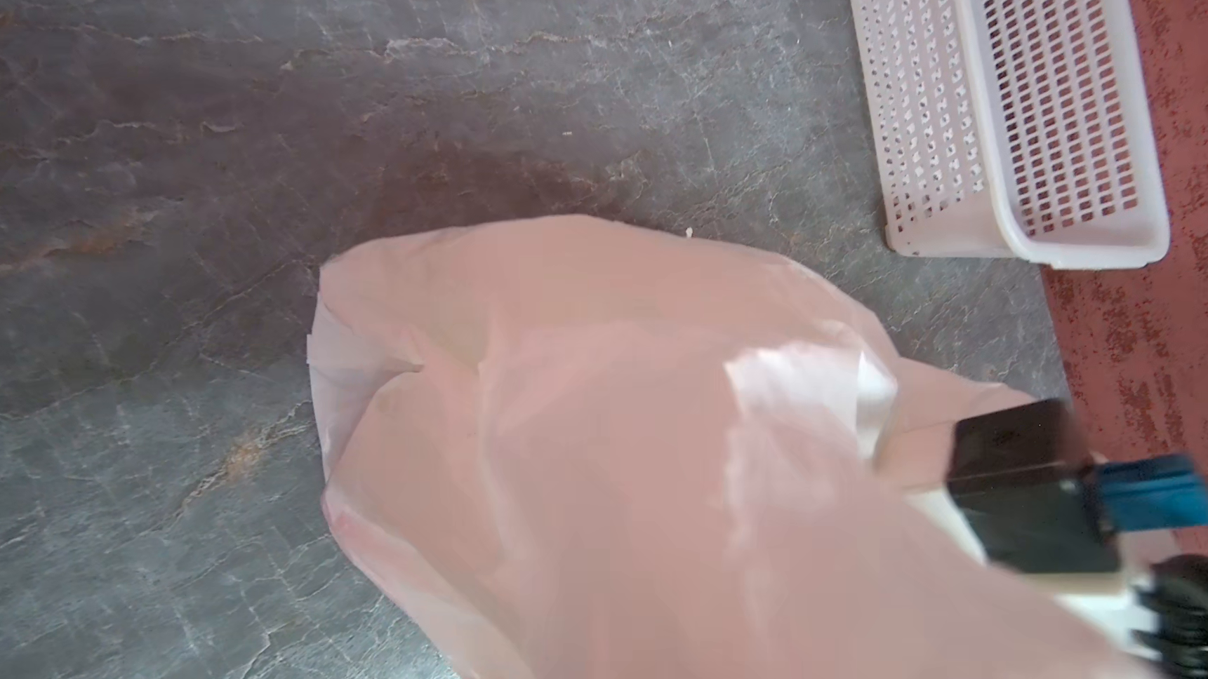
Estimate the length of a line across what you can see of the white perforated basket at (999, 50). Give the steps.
Real size: about 25.1 cm
Edges: (874, 134), (1144, 91)
Apparent size = sqrt((1144 - 874)^2 + (134 - 91)^2) = 273 px
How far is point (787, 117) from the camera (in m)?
0.384
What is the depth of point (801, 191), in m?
0.381
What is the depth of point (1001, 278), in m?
0.487
